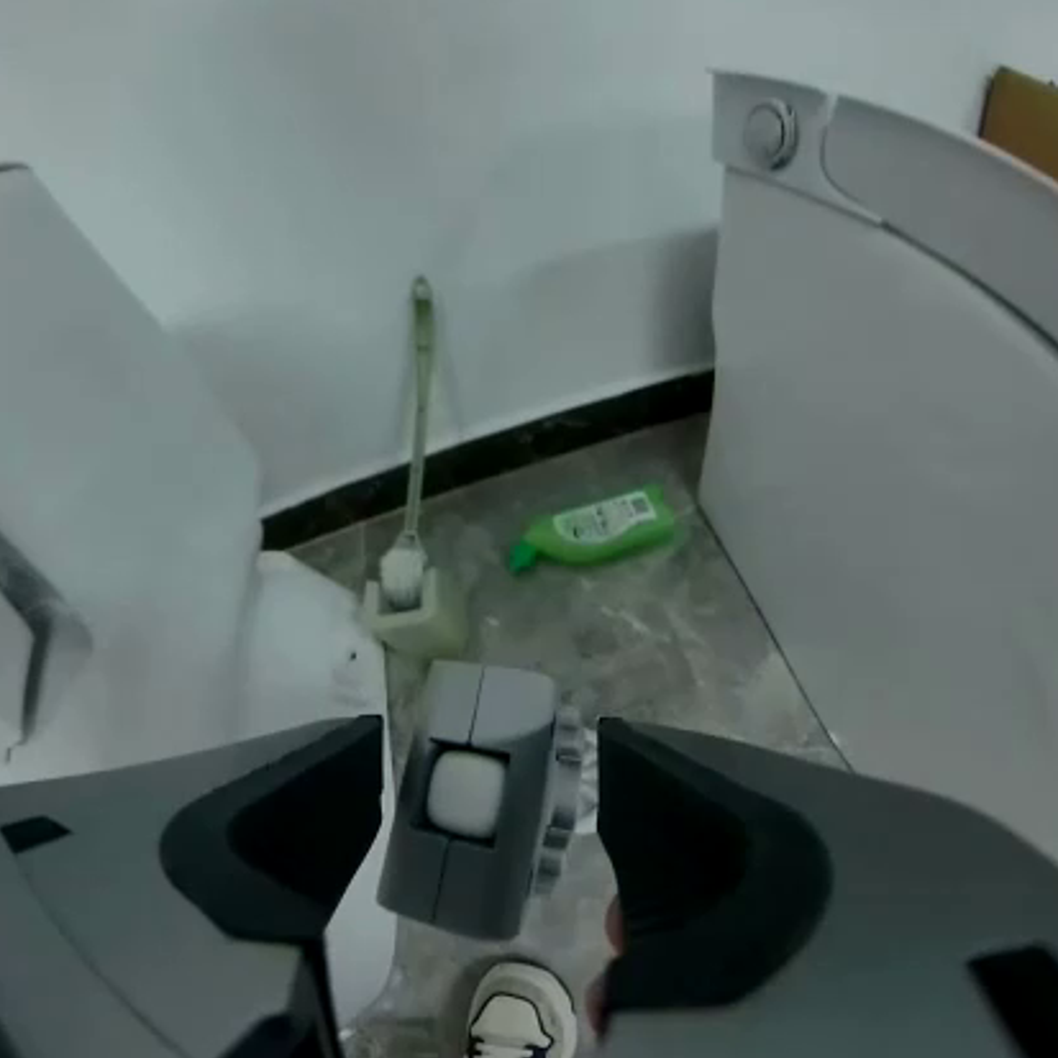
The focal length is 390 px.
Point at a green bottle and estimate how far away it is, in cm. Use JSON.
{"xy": [595, 534], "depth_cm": 49.3}
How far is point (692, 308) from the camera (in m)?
0.462
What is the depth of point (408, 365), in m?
0.453
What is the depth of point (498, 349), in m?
0.466
